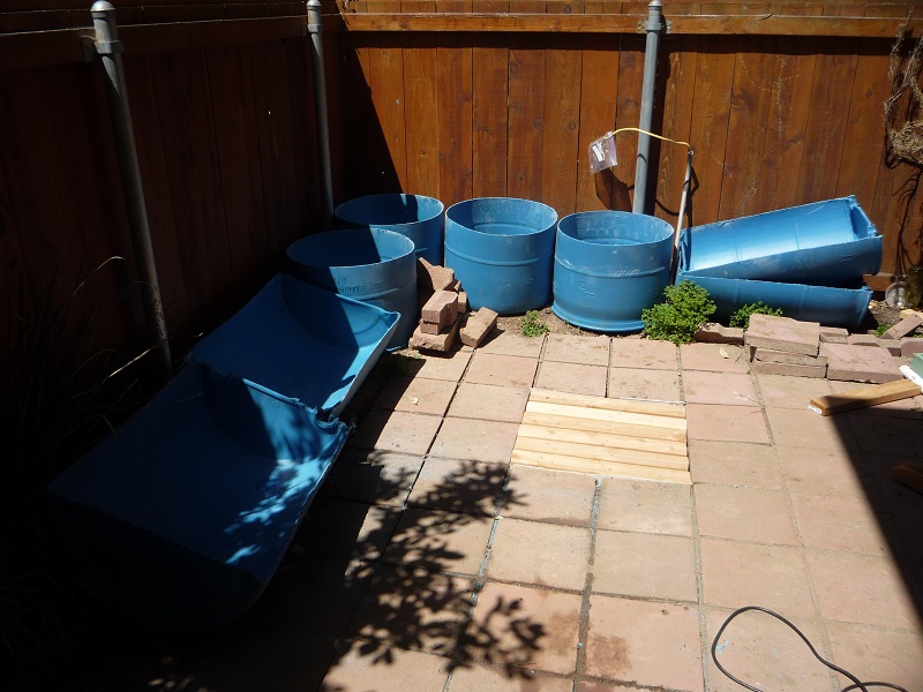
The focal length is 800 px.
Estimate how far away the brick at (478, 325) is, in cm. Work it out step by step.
Edge pixels: (490, 309), (465, 345)
Physical span ~ 21.5 cm
Apparent span = sqrt((490 - 465)**2 + (345 - 309)**2) = 44 px
Depth = focal length * physical span / apparent span = 800 * 21.5 / 44 = 390.9 cm
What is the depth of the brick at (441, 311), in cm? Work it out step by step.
Edge pixels: (441, 290), (441, 328)
Physical span ~ 18.8 cm
Apparent span = 328 - 290 = 38 px
Depth = focal length * physical span / apparent span = 800 * 18.8 / 38 = 395.8 cm
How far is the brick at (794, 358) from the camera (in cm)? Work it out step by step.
Edge pixels: (753, 353), (827, 364)
Physical span ~ 33.3 cm
Apparent span = sqrt((827 - 753)**2 + (364 - 353)**2) = 75 px
Depth = focal length * physical span / apparent span = 800 * 33.3 / 75 = 355.2 cm
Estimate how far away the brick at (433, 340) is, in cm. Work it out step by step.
Edge pixels: (410, 338), (455, 338)
Physical span ~ 21.6 cm
Apparent span = 455 - 410 = 45 px
Depth = focal length * physical span / apparent span = 800 * 21.6 / 45 = 384.0 cm
